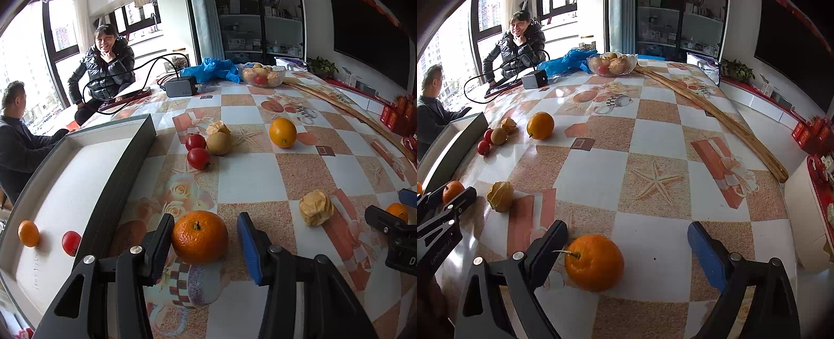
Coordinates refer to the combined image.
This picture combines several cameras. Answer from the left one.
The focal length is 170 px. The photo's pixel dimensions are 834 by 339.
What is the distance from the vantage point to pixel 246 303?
80 mm

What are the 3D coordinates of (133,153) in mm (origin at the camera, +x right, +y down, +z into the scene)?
(-82, -18, 166)

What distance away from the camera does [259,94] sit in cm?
32.2

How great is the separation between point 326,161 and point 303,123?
0.084m

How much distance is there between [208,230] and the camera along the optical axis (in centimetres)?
9.3

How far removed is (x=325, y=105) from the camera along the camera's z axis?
27.4 centimetres

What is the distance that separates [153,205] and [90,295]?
0.352 ft

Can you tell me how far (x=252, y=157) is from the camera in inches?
6.99

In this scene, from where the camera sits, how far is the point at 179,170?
0.174 m

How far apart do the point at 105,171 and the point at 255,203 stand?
18.5 centimetres

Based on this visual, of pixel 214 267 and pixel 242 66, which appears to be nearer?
pixel 214 267

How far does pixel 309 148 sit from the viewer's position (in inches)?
7.15

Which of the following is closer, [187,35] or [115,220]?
[115,220]

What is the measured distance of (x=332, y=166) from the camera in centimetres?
15.5

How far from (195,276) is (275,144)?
15.9 centimetres

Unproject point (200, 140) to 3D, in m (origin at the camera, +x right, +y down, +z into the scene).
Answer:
(-0.009, -0.032, 0.180)

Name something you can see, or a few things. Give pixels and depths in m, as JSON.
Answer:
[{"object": "grey box", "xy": [123, 166], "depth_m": 0.147}, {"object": "red tomato", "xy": [71, 243], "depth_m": 0.096}, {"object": "tangerine", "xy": [200, 240], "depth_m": 0.089}, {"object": "brown fruit", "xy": [218, 142], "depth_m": 0.173}, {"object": "papery husked fruit", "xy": [316, 207], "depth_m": 0.100}]

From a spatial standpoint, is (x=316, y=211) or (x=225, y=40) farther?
(x=225, y=40)
